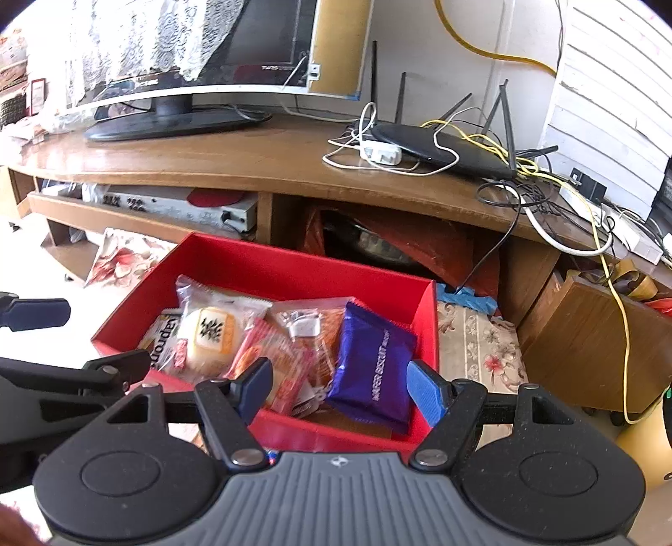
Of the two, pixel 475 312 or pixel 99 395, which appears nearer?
pixel 99 395

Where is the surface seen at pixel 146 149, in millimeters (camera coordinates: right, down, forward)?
(-315, -233, 402)

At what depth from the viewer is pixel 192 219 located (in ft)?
1.344

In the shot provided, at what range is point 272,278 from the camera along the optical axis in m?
0.338

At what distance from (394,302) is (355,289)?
4.4cm

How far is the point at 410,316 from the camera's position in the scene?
1.110 feet

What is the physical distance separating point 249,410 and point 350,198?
269 millimetres

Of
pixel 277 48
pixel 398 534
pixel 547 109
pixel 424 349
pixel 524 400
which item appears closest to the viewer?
pixel 398 534

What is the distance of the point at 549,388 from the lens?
1.337ft

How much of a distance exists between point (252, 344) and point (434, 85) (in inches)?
24.95

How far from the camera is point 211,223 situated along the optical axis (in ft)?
1.318

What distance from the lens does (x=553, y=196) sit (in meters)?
0.491

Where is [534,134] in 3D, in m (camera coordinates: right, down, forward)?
(0.429, -0.346, 0.528)

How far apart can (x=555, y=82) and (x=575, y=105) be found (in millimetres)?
73

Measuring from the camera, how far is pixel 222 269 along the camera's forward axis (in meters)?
0.344

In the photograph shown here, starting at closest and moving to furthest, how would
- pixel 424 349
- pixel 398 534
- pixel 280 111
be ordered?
1. pixel 398 534
2. pixel 424 349
3. pixel 280 111

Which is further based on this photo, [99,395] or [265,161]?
[265,161]

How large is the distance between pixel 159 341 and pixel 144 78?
579 mm

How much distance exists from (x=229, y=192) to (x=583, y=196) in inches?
24.03

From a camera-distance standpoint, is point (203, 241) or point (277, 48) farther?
point (277, 48)

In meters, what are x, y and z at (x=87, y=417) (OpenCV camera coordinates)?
(-0.082, 0.041, 0.071)

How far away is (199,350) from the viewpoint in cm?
22.2

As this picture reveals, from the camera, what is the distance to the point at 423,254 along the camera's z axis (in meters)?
0.412
